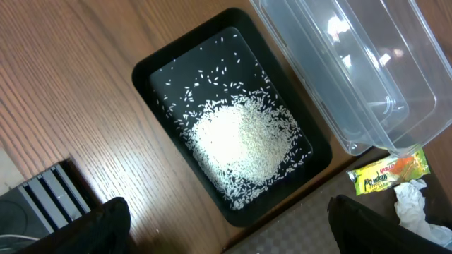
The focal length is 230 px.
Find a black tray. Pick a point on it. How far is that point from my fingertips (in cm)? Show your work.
Where the fingertips would meet: pixel (225, 208), depth ≈ 9.5 cm
Black tray: pixel (231, 21), depth ≈ 34.9 cm
Forward = object depth − fingertip depth = 34.9 − 9.5 = 25.4 cm
Right of the fingertips ≈ 0.6 cm
Down from the fingertips ≈ -19.5 cm
Distance = √(forward² + right² + down²) = √(25.4² + 0.6² + (-19.5)²) = 32.0 cm
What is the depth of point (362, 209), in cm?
7.8
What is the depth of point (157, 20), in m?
0.34
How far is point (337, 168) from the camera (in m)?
0.38
